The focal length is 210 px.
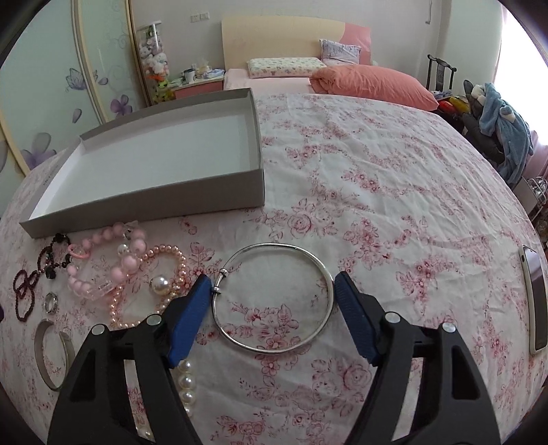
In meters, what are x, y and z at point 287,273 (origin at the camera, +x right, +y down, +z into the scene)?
(0.008, 0.031, 0.127)

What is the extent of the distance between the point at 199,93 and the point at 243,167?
5.982 feet

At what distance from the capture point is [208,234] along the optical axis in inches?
5.71

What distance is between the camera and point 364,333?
2.80 inches

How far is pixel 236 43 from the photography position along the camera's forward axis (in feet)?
4.572

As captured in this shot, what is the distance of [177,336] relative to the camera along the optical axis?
0.068 metres

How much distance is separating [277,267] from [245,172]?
0.063 metres

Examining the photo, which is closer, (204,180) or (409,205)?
(204,180)

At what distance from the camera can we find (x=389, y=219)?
0.151 metres

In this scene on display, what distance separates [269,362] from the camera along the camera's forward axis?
0.094 metres

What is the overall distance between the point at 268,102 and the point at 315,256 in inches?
10.76

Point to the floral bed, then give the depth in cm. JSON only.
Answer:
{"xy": [393, 191], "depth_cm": 17.0}

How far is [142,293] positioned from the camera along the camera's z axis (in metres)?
0.116

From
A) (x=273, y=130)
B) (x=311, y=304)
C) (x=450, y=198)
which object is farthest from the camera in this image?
(x=273, y=130)

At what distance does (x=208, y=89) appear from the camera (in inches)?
59.17

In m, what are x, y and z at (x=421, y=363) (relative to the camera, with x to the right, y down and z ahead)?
(0.089, 0.086, 0.083)

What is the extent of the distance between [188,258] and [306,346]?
0.093 metres

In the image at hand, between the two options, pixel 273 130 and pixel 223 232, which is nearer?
pixel 223 232
